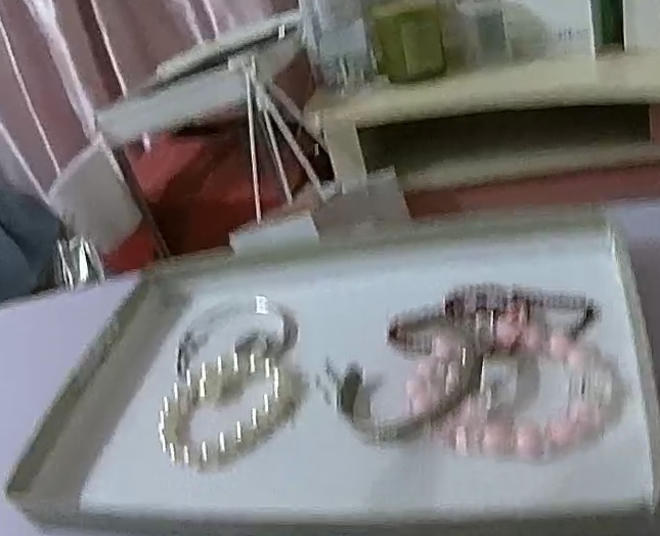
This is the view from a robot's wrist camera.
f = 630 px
Estimate the extra distance from the camera to the point at (319, 34) compared with the shallow grey tray located at (58, 470). I need it in cm. Leave out the unit. -> 39.7
Depth-wise, the point at (91, 95) or the point at (252, 224): which comes first? -> point at (252, 224)
Give the depth of the point at (261, 454) relative to the camera. I need it in cm. Leave out the unit. -> 27.5
The point at (386, 287) — depth, in cm? Leave out the unit. -> 35.2
how far the point at (386, 287) from the shallow grey tray located at (58, 470)
I need it in cm. Leave out the unit. -> 20.6
What's the depth to the point at (110, 166), in cm? Leave out the unit. -> 70.5
